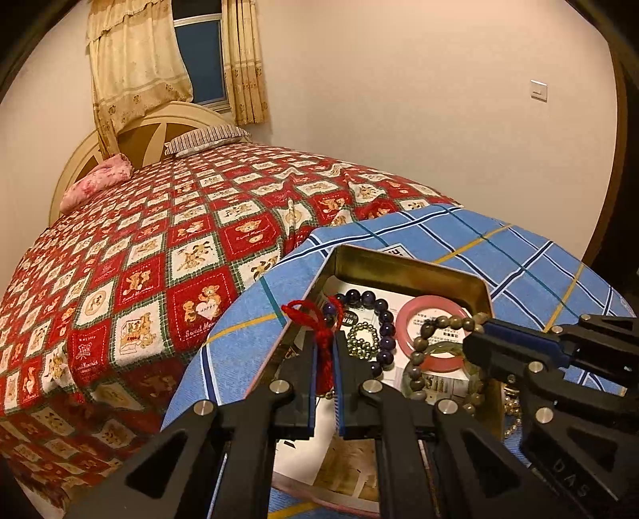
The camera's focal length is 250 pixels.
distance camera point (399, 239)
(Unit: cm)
31.2 cm
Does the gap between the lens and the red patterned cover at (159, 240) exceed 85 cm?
No
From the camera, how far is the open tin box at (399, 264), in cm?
22.2 cm
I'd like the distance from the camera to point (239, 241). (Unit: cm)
35.3 cm
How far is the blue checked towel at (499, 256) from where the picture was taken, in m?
0.281 m
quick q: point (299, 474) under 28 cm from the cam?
Yes
